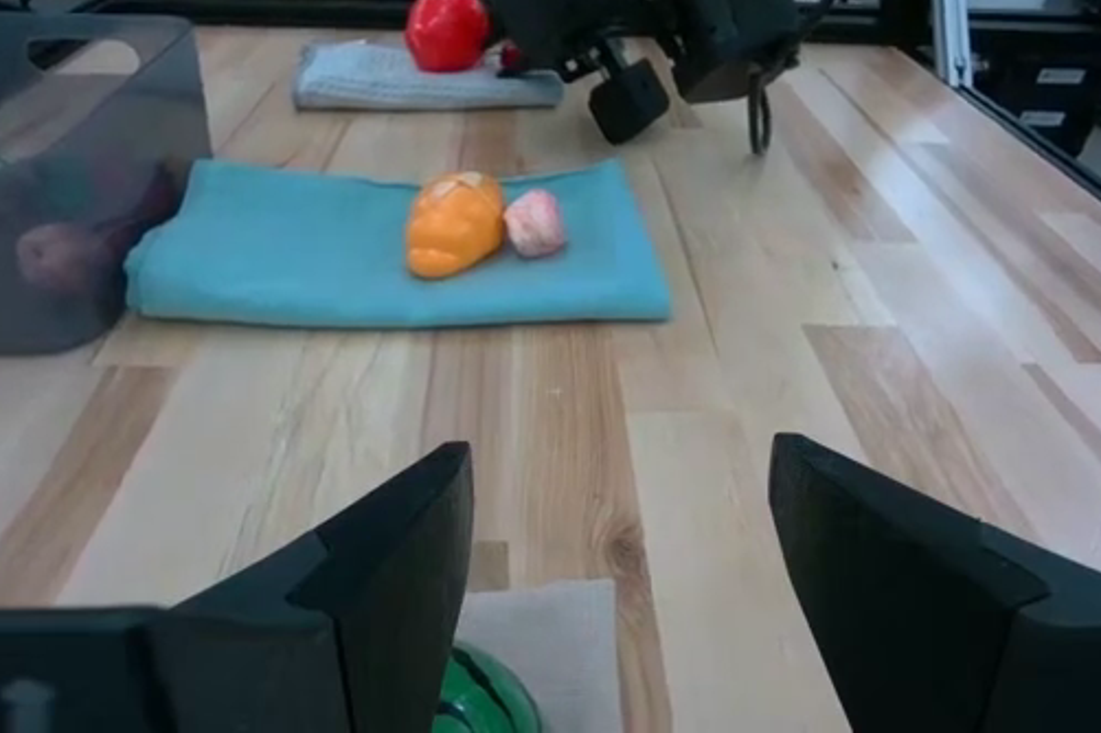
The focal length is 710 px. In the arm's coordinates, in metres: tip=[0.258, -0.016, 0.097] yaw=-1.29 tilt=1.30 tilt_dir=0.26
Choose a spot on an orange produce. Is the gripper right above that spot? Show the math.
Orange produce: at (455, 213)
Going straight down, the gripper lands: below the picture
Error right in the picture: about -0.051 m
Error up in the picture: about 0.220 m
Picture right, in the arm's axes = (cos(yaw), sin(yaw)) = (cos(-1.29), sin(-1.29)) = (0.277, -0.961)
Picture up, in the arm's axes = (-sin(yaw), cos(yaw)) = (0.961, 0.277)
Move = error right * picture right + error up * picture up = -0.051 * (0.277, -0.961) + 0.220 * (0.961, 0.277) = (0.197, 0.110) m
New position = tip + move = (0.258, -0.016) + (0.197, 0.110) = (0.455, 0.094) m
Distance to move = sqrt(0.197^2 + 0.110^2) = 0.226 m
Lined up (within 0.02 m)? 0.226 >= 0.02, so no
